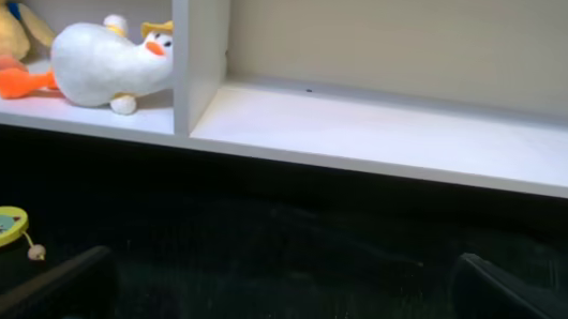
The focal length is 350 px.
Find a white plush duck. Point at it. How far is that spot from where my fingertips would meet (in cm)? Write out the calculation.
Where the fingertips would meet: at (285, 271), depth ≈ 9.7 cm
White plush duck: at (110, 71), depth ≈ 30.6 cm
Ahead = object depth − fingertip depth = 30.6 − 9.7 = 20.9 cm
Right of the fingertips ≈ -15.2 cm
Down from the fingertips ≈ -10.2 cm
Distance = √(ahead² + right² + down²) = √(20.9² + (-15.2)² + (-10.2)²) = 27.8 cm
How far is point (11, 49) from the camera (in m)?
0.383
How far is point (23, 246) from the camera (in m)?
0.288
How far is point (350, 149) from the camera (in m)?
0.326
